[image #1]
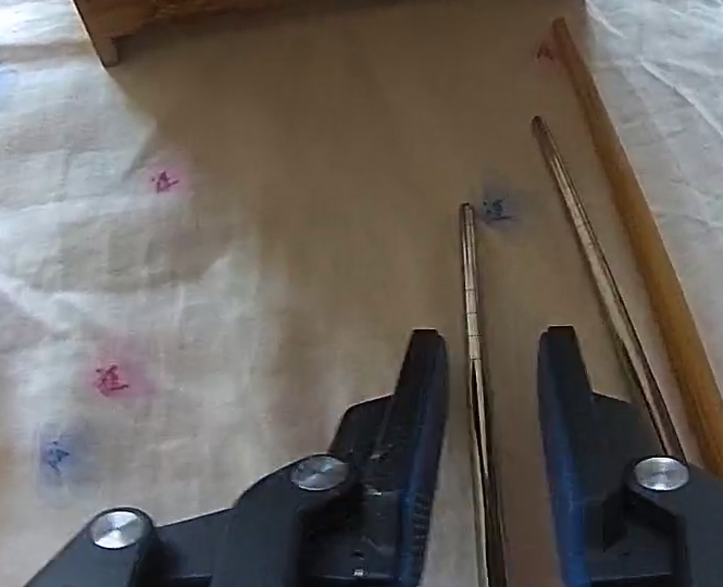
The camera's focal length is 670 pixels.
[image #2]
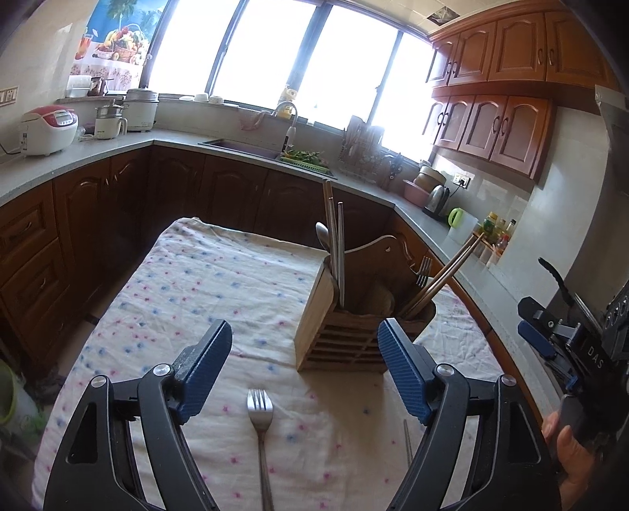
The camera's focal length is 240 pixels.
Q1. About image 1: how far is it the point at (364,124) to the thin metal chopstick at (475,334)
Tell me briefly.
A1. About 56mm, straight-line.

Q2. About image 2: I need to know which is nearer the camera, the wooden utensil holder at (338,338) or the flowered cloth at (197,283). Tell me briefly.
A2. Going with the wooden utensil holder.

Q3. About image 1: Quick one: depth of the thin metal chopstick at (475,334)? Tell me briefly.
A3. About 138mm from the camera.

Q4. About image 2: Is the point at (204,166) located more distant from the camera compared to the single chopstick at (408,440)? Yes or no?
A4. yes

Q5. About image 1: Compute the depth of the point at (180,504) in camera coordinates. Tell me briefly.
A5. About 126mm from the camera.

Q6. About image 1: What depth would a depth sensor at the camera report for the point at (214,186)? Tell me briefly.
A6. It's 148mm away.

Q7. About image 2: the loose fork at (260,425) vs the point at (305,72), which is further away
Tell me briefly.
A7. The farther one is the point at (305,72).

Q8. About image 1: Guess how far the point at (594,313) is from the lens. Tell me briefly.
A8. Depth: 142mm.

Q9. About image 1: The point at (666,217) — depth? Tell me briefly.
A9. Roughly 149mm.

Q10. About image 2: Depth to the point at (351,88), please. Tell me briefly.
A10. It's about 1551mm away.

